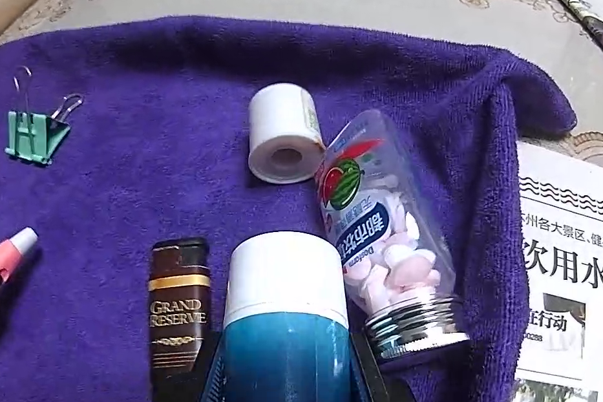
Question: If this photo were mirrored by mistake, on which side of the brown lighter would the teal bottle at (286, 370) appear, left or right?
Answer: Left

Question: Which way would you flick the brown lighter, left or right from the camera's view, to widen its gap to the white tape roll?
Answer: Left

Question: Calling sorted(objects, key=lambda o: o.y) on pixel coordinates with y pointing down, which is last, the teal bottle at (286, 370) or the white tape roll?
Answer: The teal bottle

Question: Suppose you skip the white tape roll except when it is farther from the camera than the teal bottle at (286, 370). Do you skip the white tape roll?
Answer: No

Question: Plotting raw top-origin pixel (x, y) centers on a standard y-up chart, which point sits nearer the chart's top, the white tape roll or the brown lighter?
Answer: The brown lighter

